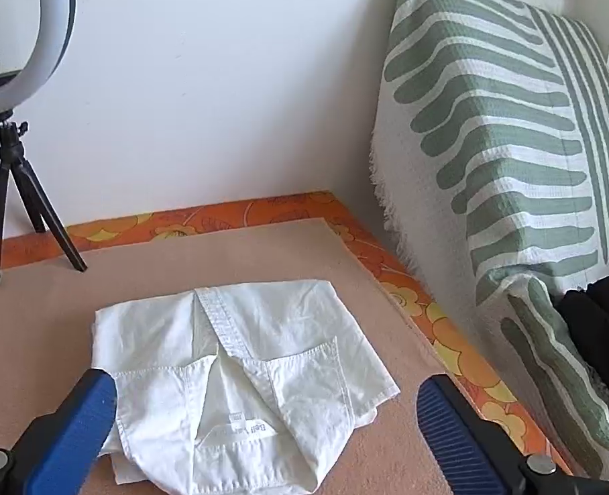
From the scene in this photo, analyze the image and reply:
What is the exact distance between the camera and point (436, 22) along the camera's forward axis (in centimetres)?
51.1

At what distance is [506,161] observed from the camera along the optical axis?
1.588 ft

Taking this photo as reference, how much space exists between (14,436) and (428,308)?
1.553ft

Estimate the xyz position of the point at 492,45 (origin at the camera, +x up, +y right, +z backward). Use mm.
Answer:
(299, 286, -523)

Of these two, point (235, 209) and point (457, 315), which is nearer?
point (457, 315)

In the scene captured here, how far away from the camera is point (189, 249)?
0.537 metres

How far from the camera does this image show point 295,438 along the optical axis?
0.963ft

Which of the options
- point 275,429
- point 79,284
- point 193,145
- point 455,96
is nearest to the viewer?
point 275,429

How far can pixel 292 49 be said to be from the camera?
555mm

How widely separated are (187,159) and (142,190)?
0.271 ft

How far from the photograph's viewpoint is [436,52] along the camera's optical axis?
0.521m

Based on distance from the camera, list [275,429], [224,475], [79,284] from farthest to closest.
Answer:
[79,284]
[275,429]
[224,475]

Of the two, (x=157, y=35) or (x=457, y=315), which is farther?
(x=457, y=315)

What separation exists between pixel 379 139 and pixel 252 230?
0.240 meters

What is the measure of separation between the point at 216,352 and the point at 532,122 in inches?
21.15

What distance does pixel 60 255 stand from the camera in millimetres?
495

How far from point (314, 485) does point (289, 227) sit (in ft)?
1.289

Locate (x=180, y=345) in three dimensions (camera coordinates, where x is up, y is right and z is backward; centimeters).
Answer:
(-8.5, -10.7, -34.4)

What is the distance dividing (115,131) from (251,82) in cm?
20.4

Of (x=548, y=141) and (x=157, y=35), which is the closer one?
(x=157, y=35)

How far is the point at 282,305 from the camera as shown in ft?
1.352

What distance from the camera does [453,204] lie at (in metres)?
0.556

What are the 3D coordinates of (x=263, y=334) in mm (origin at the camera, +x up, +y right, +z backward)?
(-79, -37, -375)
